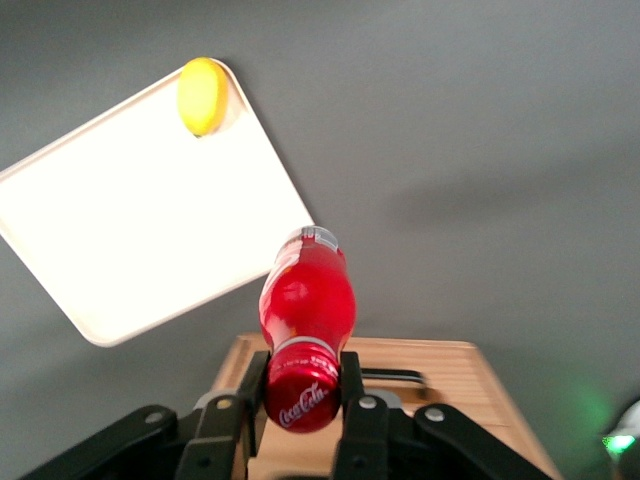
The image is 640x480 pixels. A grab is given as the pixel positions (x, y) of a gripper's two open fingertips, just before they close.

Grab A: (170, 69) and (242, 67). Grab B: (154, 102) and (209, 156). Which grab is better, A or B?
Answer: A

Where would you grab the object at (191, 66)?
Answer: [[168, 87], [246, 102]]

